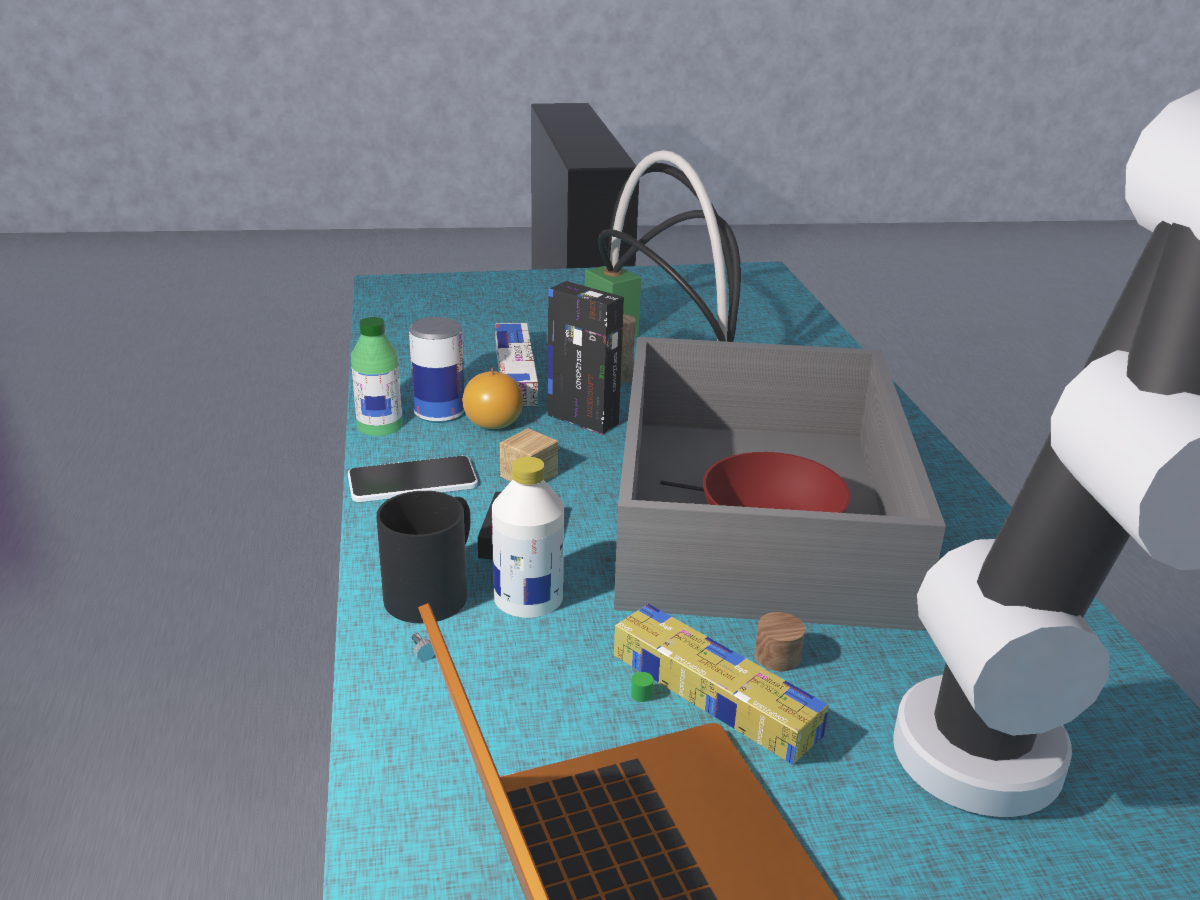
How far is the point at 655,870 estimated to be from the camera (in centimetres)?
80.1

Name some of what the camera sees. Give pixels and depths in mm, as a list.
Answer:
- box (517, 358): 1514 mm
- can (437, 369): 1383 mm

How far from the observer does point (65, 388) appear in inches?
124.26

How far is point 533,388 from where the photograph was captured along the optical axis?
1.459 m

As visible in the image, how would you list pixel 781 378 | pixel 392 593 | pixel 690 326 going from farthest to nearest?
pixel 690 326 > pixel 781 378 > pixel 392 593

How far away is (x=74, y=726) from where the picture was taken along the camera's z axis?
198.2 cm

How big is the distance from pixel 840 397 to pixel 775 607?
15.87 inches

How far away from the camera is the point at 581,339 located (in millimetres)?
1365

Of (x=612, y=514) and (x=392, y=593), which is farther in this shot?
(x=612, y=514)

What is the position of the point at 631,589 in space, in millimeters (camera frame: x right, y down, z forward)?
(30, 135, 1076)

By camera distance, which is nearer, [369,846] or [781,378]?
[369,846]

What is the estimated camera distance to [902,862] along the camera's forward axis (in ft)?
2.721

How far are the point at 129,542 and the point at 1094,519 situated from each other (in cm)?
222.1

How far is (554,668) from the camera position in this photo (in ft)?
3.317

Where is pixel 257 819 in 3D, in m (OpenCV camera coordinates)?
(-0.557, 0.600, 1.809)

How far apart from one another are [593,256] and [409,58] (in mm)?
2266

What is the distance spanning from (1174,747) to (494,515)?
62.4 cm

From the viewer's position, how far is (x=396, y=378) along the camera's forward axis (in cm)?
137.1
